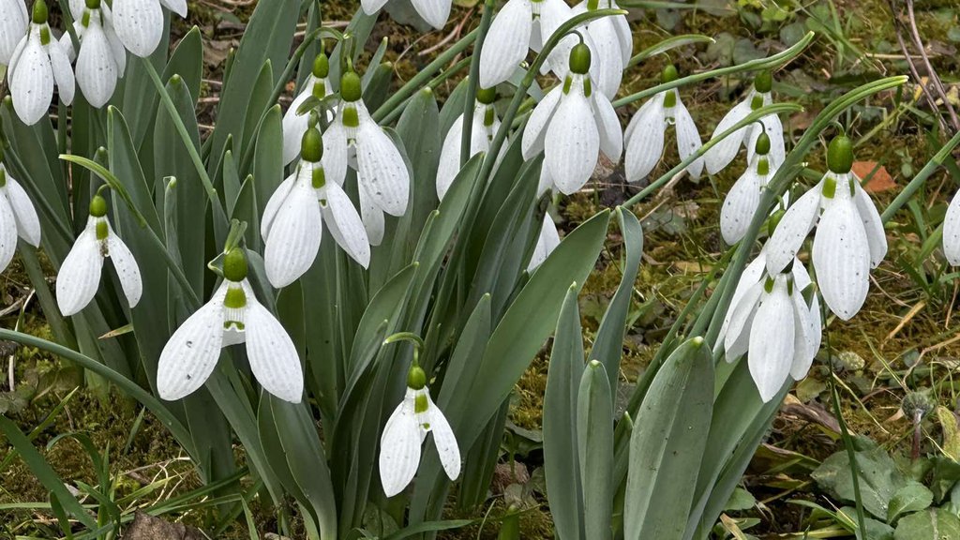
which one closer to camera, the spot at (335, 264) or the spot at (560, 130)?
spot at (560, 130)

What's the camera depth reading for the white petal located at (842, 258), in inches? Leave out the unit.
14.0

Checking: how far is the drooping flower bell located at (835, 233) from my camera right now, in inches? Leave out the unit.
14.0

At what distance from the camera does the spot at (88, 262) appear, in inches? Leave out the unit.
16.1

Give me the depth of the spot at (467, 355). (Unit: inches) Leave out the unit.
17.2

